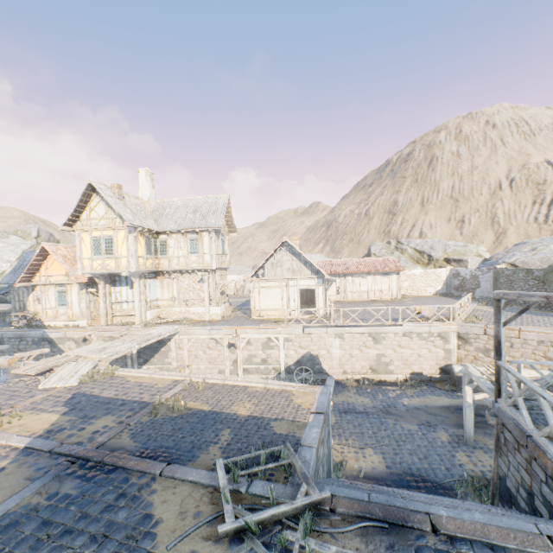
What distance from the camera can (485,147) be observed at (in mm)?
68750

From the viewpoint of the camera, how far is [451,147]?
243ft

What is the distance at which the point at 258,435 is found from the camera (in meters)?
6.42

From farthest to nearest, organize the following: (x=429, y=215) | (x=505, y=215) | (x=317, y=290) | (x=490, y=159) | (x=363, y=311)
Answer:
(x=490, y=159) → (x=429, y=215) → (x=505, y=215) → (x=363, y=311) → (x=317, y=290)

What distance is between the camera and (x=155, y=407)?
773cm

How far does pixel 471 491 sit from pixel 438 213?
61660mm

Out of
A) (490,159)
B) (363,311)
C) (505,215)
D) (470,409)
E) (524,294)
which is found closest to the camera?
(524,294)

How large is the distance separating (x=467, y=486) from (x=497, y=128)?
307 feet

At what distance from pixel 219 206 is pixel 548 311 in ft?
82.5

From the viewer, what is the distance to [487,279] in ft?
87.0

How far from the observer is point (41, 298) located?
21531 millimetres

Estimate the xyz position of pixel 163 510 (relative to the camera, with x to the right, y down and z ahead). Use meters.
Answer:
(-1.83, 3.79, 4.49)

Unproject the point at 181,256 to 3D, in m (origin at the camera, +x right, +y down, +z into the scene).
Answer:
(-7.31, -1.57, 21.36)

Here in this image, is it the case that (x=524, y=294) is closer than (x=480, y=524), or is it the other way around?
(x=480, y=524)

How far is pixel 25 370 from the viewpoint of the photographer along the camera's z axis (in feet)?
35.2

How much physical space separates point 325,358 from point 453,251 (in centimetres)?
2626

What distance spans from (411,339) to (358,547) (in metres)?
14.7

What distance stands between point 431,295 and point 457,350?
55.2 ft

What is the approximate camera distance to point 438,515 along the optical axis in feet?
13.5

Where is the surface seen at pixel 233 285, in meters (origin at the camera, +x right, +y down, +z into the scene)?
(-6.32, 1.34, 40.88)

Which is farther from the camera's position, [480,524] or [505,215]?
[505,215]

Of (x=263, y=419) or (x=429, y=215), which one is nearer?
(x=263, y=419)

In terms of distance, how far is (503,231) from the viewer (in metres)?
47.1
